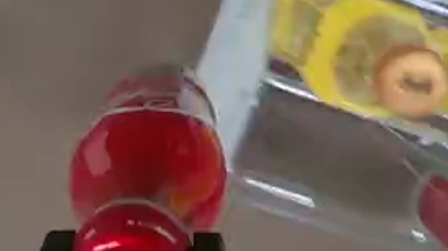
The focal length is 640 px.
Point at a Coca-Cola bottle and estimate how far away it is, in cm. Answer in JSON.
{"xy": [146, 176], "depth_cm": 17.0}
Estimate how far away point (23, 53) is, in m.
0.581
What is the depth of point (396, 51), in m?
0.282
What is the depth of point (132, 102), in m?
0.200
